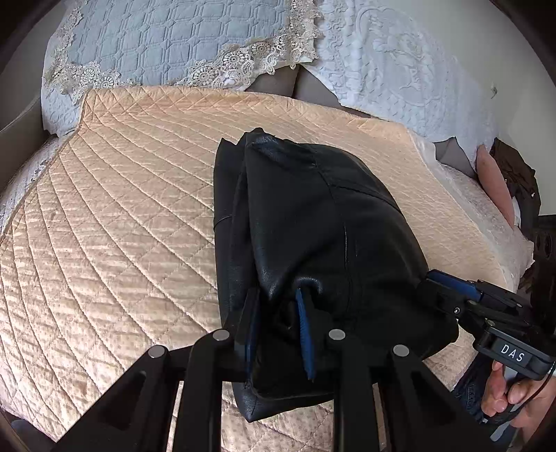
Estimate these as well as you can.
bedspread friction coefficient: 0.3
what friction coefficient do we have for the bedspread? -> 0.3
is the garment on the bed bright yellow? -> no, it's black
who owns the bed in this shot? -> Can't tell from the photo who owns it.
Tell me by how much the peach quilted bedspread at pixel column 121, row 209 is farther from the camera than the spot at pixel column 313, row 215. -> Subtracting the depth of the spot at pixel column 313, row 215 from that of the peach quilted bedspread at pixel column 121, row 209 gives 4.2cm.
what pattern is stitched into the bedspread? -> It has a quilted diamond grid pattern.
